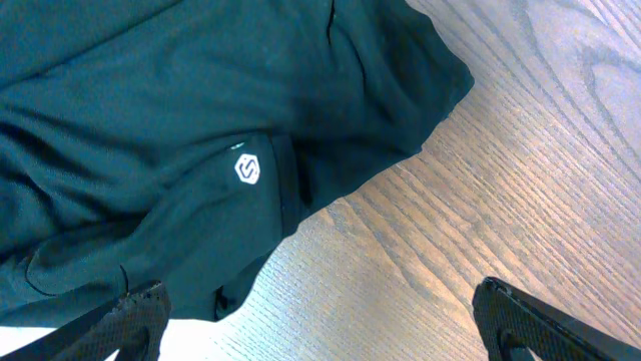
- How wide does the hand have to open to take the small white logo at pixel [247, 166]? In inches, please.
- 0.6 inches
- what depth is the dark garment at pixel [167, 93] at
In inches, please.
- Somewhere near 9.2 inches.
